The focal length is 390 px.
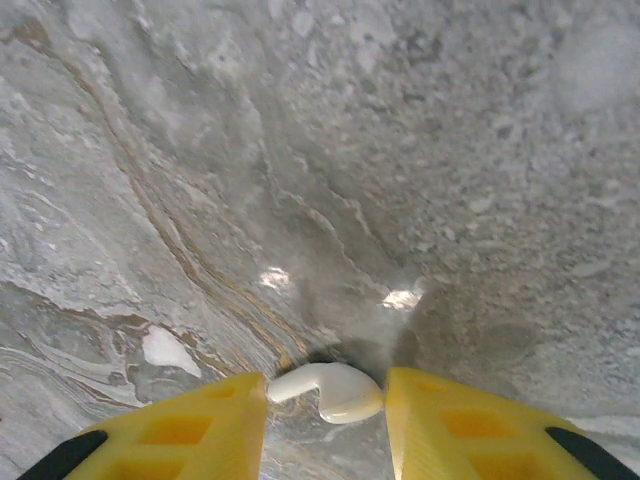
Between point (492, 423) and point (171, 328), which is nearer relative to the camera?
point (492, 423)

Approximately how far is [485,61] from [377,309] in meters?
0.054

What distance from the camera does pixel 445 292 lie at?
8.3 centimetres

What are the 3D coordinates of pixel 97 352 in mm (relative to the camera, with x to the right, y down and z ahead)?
(-79, 40, 137)

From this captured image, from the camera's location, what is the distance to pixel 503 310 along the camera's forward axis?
3.15 inches

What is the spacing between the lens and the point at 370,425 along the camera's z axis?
108 millimetres

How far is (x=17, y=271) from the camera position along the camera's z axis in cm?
13.1

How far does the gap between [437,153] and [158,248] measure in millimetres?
75

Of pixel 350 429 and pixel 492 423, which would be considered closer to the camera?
pixel 492 423

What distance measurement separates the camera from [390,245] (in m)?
0.082

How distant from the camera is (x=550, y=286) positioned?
0.075m

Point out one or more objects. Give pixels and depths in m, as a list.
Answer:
- tiny white plastic earbud (330,390): 0.097 m

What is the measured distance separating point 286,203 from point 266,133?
0.61 inches

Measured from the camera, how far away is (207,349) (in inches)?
4.57

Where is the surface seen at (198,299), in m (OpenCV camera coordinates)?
(-0.034, 0.017, 0.108)

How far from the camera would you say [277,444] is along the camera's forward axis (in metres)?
0.126

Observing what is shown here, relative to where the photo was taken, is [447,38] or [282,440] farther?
[282,440]

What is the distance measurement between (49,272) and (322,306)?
0.307 ft
